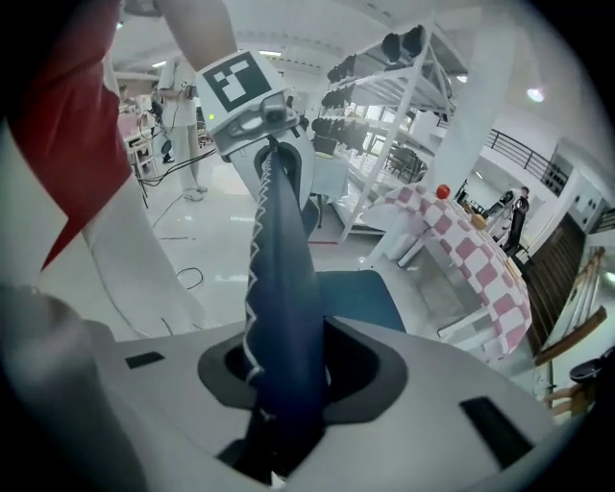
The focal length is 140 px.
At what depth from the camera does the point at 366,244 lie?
138.1cm

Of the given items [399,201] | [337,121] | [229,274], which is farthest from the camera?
[337,121]

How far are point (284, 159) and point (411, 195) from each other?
77.6 cm

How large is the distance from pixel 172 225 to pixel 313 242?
1.289 meters

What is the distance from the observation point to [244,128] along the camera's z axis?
0.124 m

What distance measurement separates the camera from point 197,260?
870 millimetres

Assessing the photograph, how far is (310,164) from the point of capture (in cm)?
16.4

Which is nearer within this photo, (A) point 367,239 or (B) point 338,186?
(B) point 338,186

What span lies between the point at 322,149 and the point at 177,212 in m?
1.460

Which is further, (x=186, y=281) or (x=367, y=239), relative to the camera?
(x=367, y=239)

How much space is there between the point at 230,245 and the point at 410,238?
149.7 centimetres

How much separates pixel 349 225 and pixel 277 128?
3.868 ft

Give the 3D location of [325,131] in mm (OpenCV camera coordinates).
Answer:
(235, -1482, 1542)

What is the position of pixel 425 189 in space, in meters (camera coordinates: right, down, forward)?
(0.602, -0.295, 0.586)

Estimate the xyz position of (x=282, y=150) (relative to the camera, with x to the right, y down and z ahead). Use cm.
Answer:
(-3.0, -11.8, 15.5)

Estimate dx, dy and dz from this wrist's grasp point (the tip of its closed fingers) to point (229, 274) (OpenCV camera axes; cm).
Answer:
(-49.4, 12.0, 75.5)

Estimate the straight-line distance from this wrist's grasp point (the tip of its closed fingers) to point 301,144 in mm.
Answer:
182

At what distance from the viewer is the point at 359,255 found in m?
1.270

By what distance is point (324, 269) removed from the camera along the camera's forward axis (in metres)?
1.082

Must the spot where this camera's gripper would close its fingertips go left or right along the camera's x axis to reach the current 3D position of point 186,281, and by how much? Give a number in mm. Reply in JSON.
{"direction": "left", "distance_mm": 767}

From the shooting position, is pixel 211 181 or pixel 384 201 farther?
pixel 211 181

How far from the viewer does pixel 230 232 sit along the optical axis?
3.586 ft

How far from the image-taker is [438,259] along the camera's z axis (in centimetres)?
97.2

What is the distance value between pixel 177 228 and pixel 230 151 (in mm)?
1350

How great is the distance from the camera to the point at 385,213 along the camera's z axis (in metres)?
0.776

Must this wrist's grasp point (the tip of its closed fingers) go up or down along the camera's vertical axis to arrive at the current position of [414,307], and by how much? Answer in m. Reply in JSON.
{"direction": "down", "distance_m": 0.462}

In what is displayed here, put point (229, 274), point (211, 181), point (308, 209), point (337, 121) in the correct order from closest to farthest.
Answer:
1. point (308, 209)
2. point (229, 274)
3. point (337, 121)
4. point (211, 181)
